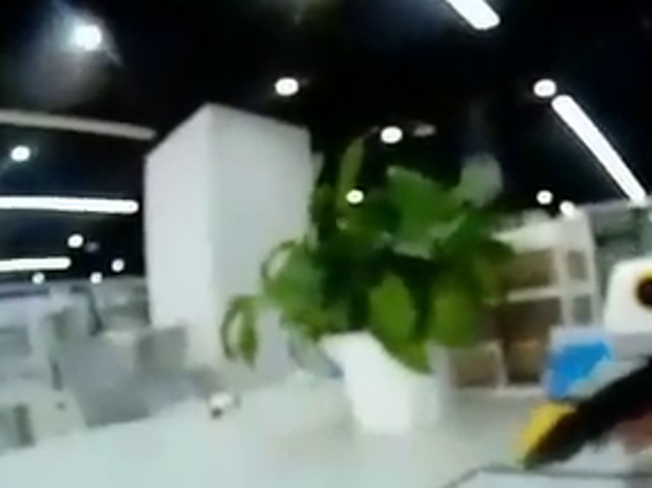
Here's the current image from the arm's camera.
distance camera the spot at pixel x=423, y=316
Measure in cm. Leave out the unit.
50.8
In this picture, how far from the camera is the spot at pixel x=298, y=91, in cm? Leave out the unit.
377.5
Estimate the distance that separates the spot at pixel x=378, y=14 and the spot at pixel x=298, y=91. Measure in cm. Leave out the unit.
105.6
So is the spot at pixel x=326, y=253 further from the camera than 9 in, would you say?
yep
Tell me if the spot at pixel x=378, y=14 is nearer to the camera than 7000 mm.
yep
